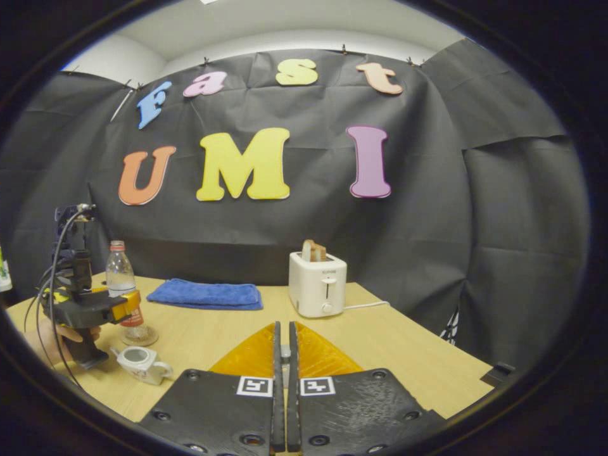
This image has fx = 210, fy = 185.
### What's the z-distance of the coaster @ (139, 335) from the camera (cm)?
Approximately 26.8 cm

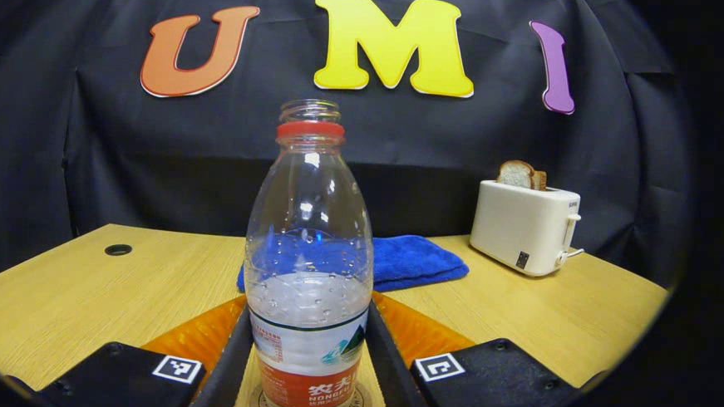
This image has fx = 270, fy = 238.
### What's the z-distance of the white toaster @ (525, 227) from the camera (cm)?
Approximately 36.8 cm

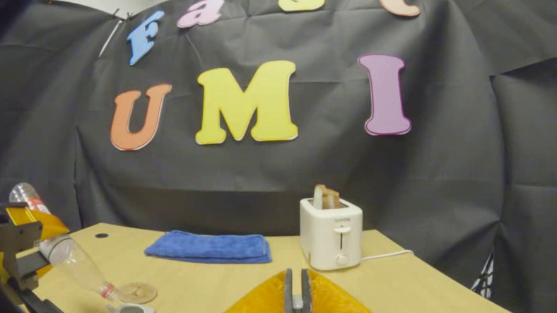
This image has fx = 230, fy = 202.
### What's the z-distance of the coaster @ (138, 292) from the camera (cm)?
Approximately 33.3 cm

